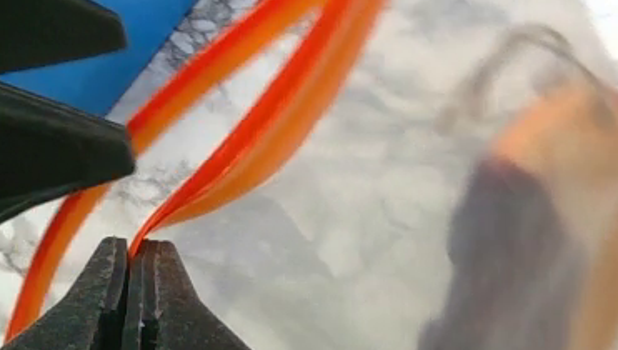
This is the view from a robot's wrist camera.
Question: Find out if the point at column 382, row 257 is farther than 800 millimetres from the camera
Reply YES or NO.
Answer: NO

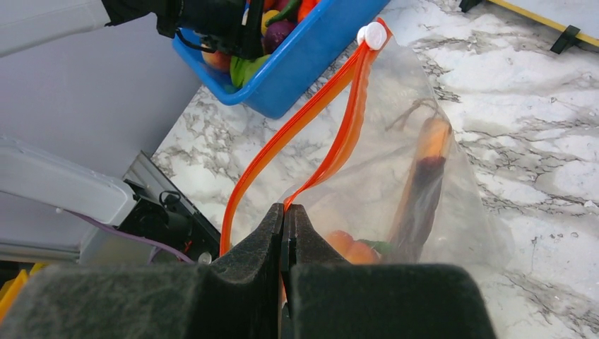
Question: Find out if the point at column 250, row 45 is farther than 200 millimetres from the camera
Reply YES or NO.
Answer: YES

